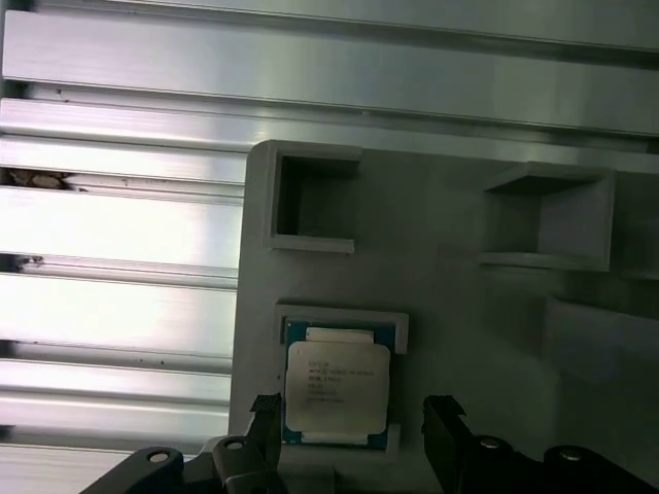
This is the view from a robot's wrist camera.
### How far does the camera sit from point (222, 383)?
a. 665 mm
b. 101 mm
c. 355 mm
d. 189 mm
d

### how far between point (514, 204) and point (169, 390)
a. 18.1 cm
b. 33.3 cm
a

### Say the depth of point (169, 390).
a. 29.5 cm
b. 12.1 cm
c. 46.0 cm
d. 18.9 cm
d

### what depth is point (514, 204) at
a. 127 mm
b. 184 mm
b

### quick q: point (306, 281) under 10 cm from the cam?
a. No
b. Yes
a

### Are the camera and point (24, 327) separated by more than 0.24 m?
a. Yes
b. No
b

